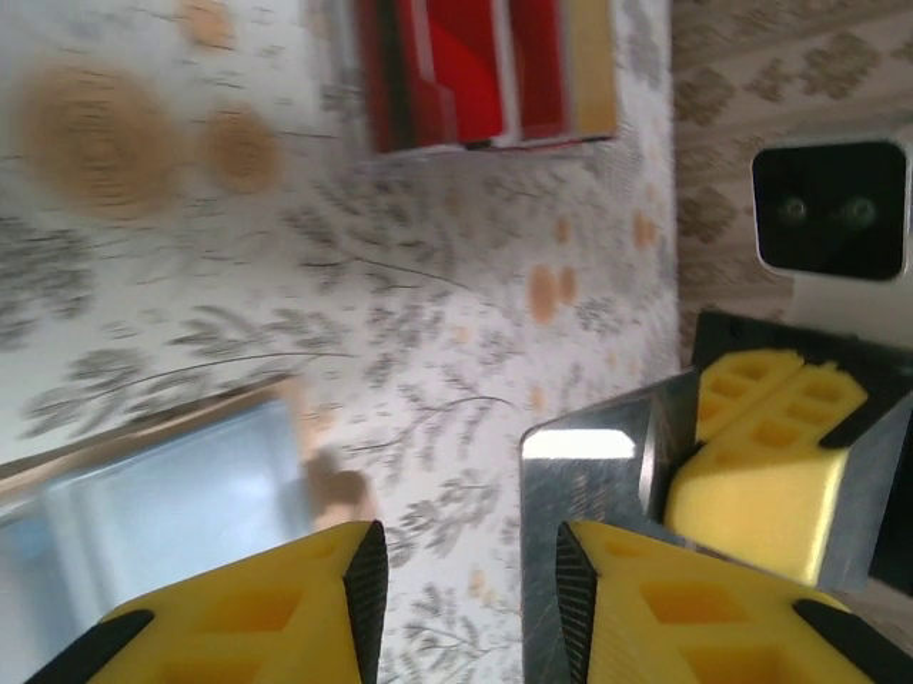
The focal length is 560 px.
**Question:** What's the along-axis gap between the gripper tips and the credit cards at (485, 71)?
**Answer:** The credit cards at (485, 71) is 6.3in ahead.

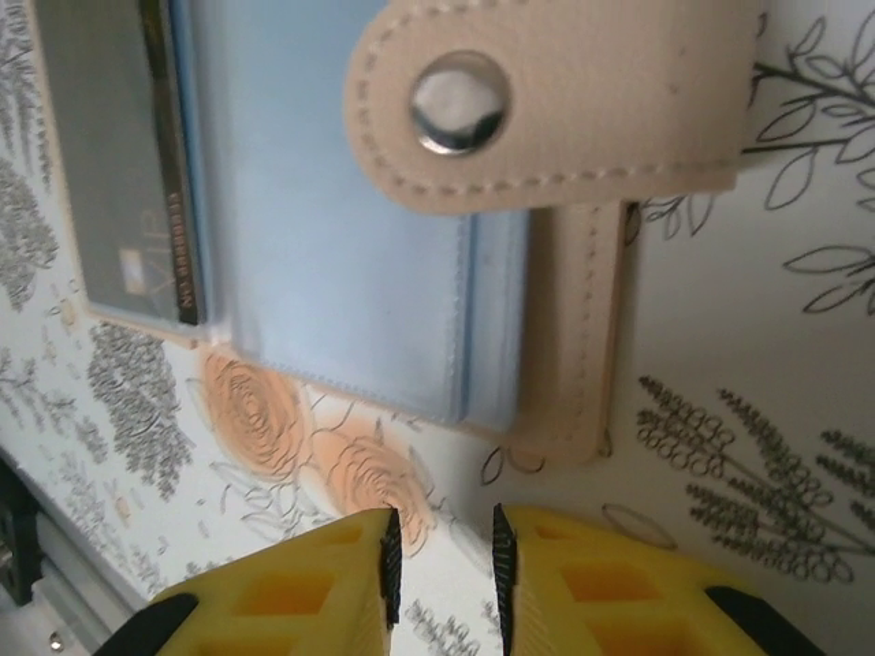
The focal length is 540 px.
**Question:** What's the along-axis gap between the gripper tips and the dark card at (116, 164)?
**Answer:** The dark card at (116, 164) is 2.3in ahead.

